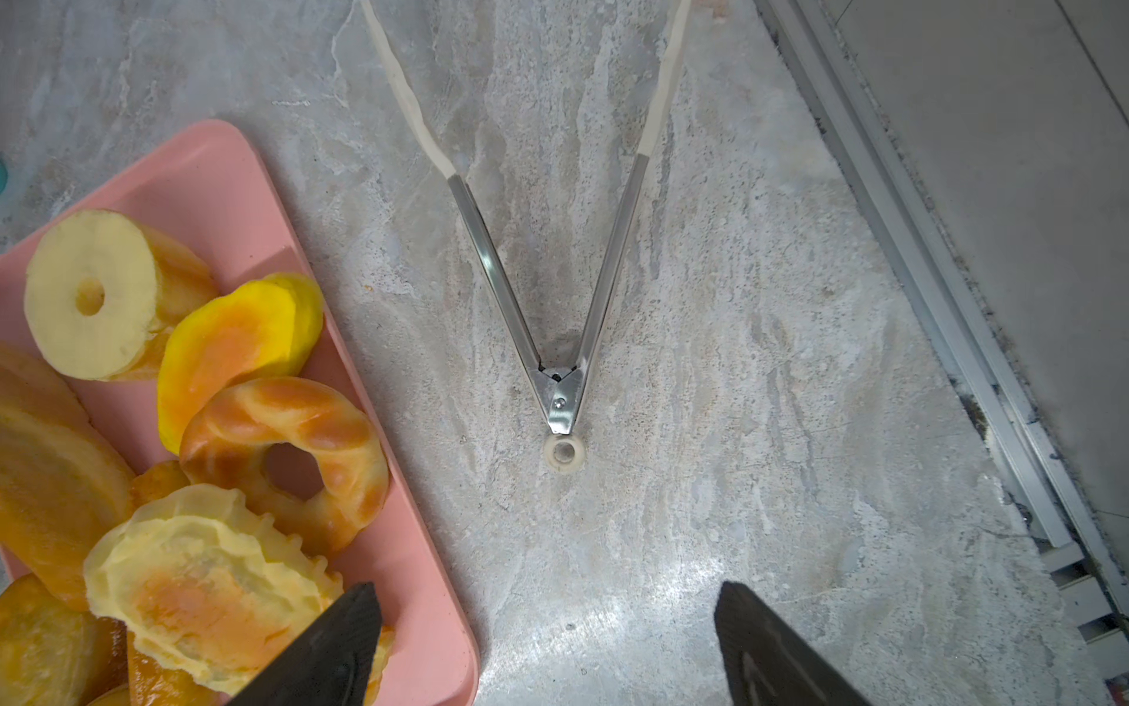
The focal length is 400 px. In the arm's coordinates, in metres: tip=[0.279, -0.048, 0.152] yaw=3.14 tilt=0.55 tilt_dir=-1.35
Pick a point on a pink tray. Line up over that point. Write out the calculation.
Pink tray: at (197, 189)
Spot straight below the gripper: (572, 491)
Gap right in the image ≈ -0.244 m
Gap up in the image ≈ 0.184 m
Image right, in the arm's axes = (cos(yaw), sin(yaw)) = (cos(3.14), sin(3.14)) = (-1.000, 0.002)
Image up, in the arm's axes = (-sin(yaw), cos(yaw)) = (-0.002, -1.000)
Move = gap right × image right + gap up × image up = -0.244 × (-1.000, 0.002) + 0.184 × (-0.002, -1.000) = (0.244, -0.184) m
New position = tip + move = (0.279, -0.048) + (0.244, -0.184) = (0.523, -0.232) m
Distance to move = √(0.244² + (-0.184)²) = 0.306 m
Already lined up (within 0.02 m)? 0.306 ≥ 0.02, so no
